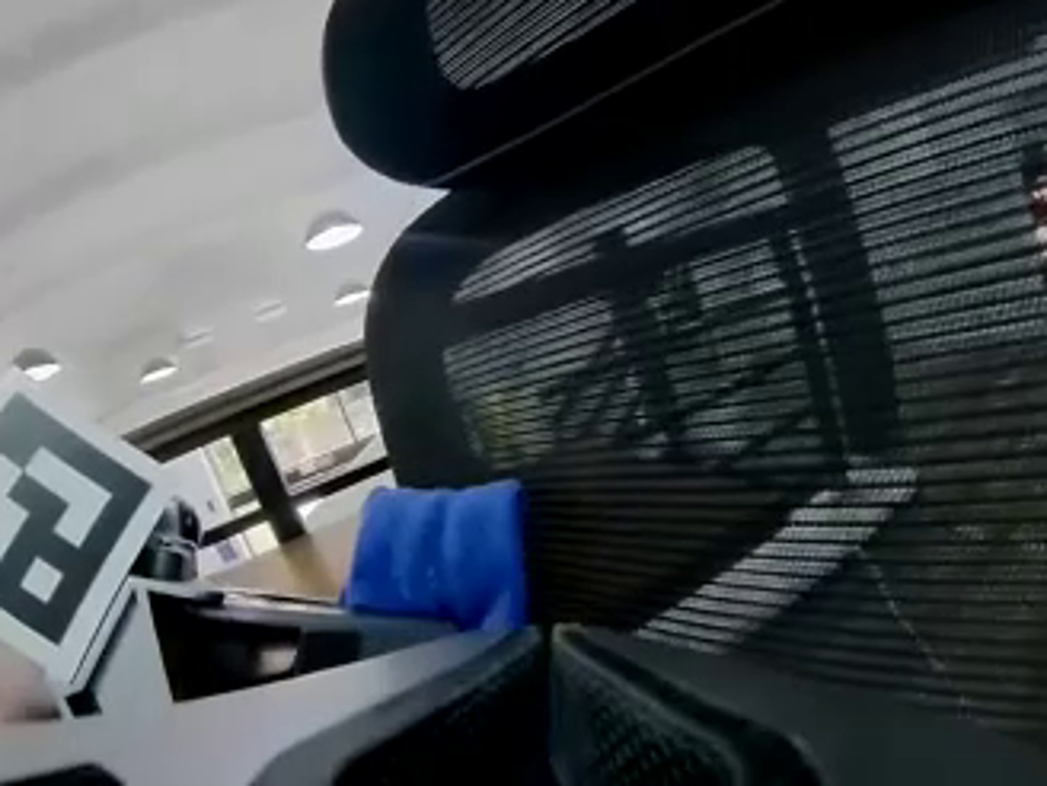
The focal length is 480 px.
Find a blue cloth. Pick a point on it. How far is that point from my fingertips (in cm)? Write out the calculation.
Where the fingertips would meet: pixel (521, 625), depth ~ 10.7 cm
Blue cloth: pixel (442, 554), depth ~ 18.7 cm
Ahead = object depth - fingertip depth = 18.7 - 10.7 = 8.0 cm
Right of the fingertips ~ -3.7 cm
Down from the fingertips ~ 1.0 cm
Total distance = sqrt(ahead**2 + right**2 + down**2) = sqrt(8.0**2 + (-3.7)**2 + 1.0**2) = 8.9 cm
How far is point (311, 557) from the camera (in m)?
0.683
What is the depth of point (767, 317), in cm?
13.7
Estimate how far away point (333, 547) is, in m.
0.693
